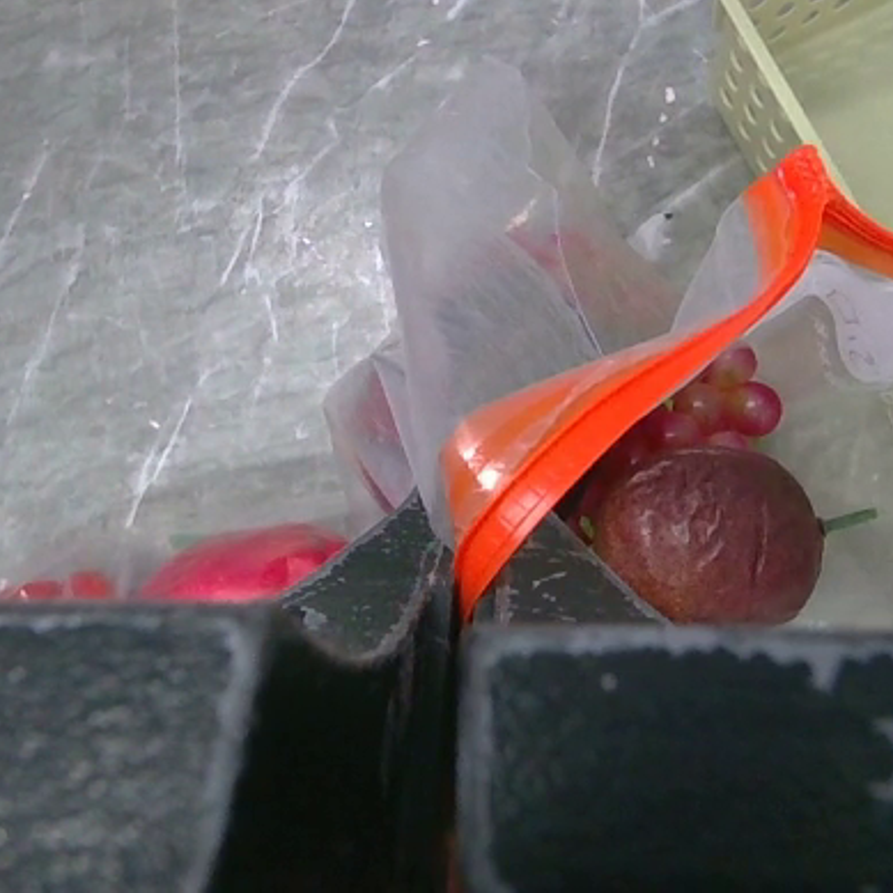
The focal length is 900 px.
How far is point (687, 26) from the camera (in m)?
0.383
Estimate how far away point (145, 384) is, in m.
0.367
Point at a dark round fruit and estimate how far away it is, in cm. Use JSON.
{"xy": [715, 536], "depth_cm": 23.7}
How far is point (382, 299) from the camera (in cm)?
36.8
